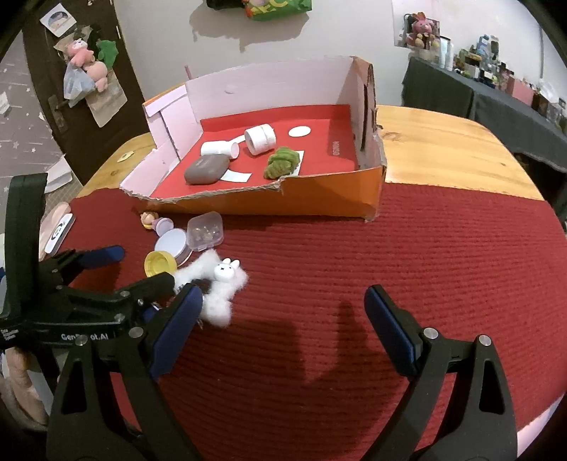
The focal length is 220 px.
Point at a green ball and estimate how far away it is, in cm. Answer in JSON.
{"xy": [282, 162], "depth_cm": 21.3}
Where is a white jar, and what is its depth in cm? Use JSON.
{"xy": [174, 245], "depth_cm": 18.3}
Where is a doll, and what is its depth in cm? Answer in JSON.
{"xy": [151, 219], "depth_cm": 21.0}
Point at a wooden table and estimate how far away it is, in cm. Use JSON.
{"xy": [443, 149], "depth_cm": 24.5}
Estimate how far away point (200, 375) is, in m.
0.117
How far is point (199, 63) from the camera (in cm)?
104.5
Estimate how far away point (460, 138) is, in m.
0.264
